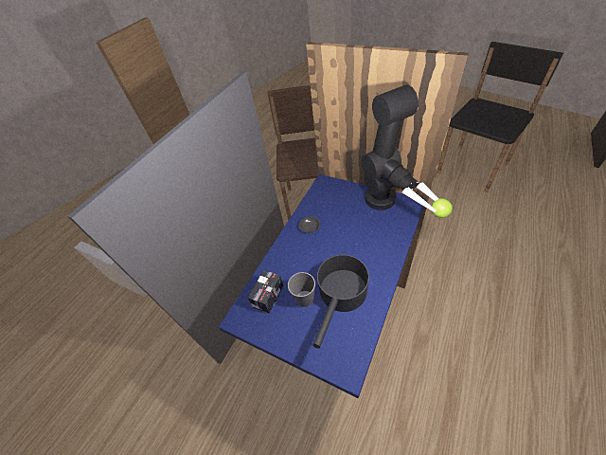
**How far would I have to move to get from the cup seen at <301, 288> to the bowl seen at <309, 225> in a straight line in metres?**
Approximately 0.31 m

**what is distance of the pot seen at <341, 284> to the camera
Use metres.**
Approximately 1.11 m

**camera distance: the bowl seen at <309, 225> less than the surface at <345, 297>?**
No

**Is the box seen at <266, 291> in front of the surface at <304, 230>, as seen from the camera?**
Yes

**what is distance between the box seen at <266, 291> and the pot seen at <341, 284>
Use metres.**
Approximately 0.27 m

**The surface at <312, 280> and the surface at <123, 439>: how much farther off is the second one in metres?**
Approximately 0.56 m

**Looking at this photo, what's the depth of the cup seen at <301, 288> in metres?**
Approximately 1.10 m

